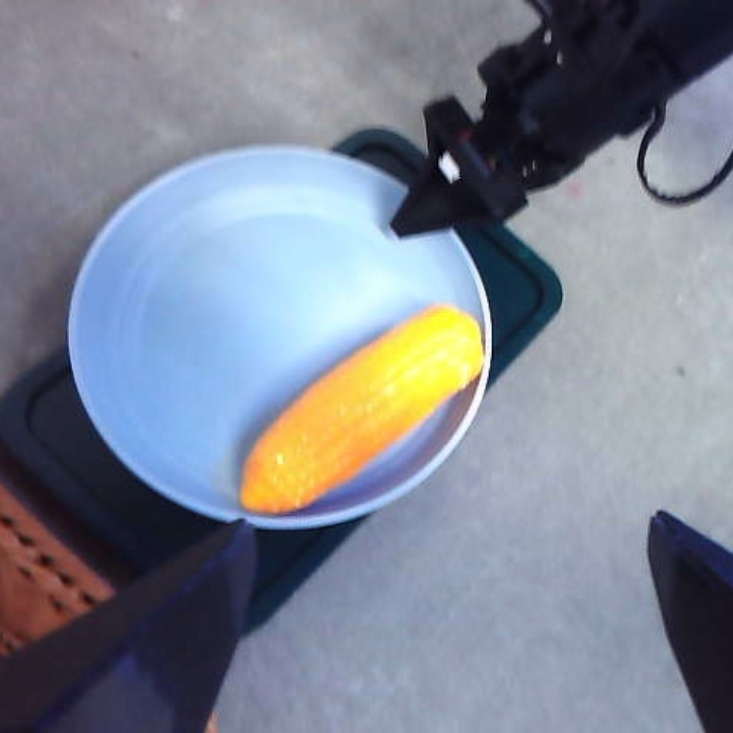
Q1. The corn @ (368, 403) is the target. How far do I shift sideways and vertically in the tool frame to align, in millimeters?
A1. Left: 41 millimeters, then down: 57 millimeters

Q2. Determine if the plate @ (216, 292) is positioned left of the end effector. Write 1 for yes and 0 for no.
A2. 1

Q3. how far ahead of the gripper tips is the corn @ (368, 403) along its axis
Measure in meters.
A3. Roughly 0.189 meters

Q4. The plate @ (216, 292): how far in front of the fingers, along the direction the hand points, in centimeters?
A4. Roughly 25.5 centimeters

